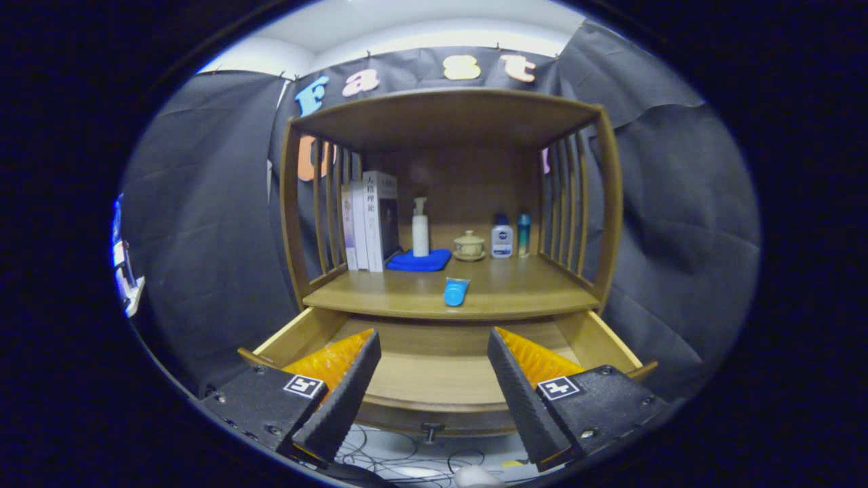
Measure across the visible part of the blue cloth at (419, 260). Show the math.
True span ≈ 14.8 cm
Opposite edges: (389, 261), (448, 260)
Span in pixels = sqrt((448 - 389)^2 + (261 - 260)^2) = 59 px
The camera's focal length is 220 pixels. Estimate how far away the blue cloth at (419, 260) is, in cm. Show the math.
Distance = focal length * true span / span in pixels = 220 * 14.8 / 59 = 55.2 cm
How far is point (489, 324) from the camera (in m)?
0.447
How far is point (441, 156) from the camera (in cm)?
59.2
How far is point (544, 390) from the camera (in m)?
0.063
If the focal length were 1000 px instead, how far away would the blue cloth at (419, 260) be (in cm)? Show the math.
Distance = focal length * true span / span in pixels = 1000 * 14.8 / 59 = 250.8 cm
